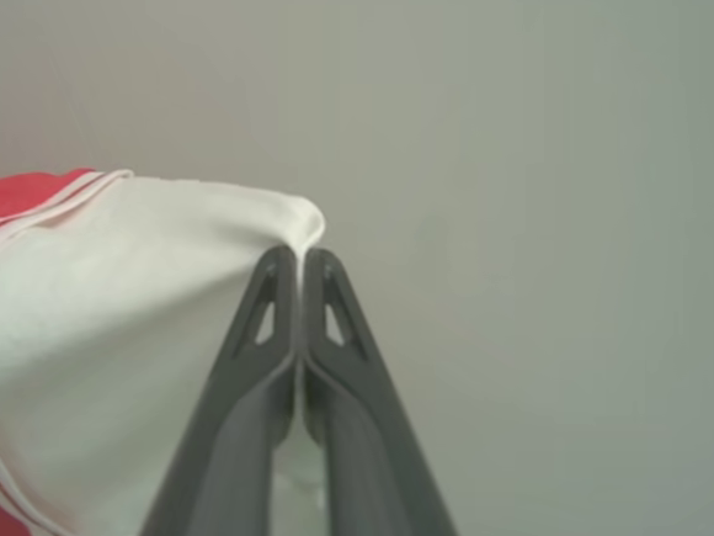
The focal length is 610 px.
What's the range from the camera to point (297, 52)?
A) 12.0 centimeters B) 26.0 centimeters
B
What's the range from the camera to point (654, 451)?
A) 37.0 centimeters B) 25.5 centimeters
A
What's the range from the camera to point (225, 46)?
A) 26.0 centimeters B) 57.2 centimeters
A
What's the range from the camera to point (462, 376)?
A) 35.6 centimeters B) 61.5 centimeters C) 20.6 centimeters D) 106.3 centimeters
A
